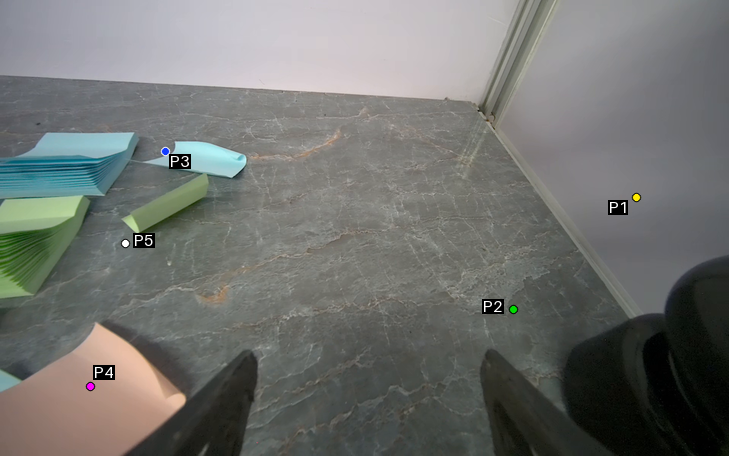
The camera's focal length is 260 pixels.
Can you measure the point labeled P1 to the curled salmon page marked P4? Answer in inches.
17
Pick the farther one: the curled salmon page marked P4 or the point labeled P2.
point labeled P2
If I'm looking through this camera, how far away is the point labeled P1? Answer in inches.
9
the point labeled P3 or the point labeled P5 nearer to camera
point labeled P5
